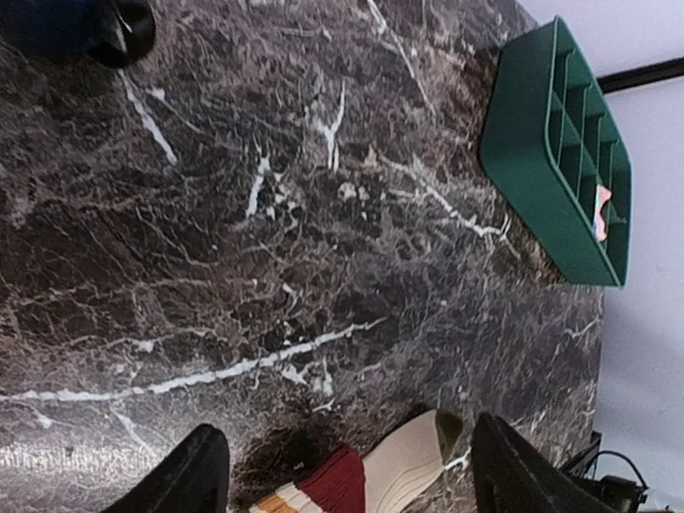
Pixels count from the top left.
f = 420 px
Depth-wise, along the approach, the sock at x=407, y=463 lies in front of the fingers by 5.3 in.
To center the sock at x=407, y=463 on the tool axis, the gripper moves 2.0 in to the right and 8.6 in down.
For the fingers to line up with the blue cup, the hand should shift 4.4 in to the left.
Taken left-right from the claw, the green tray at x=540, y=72 is located 7.8 in to the right.
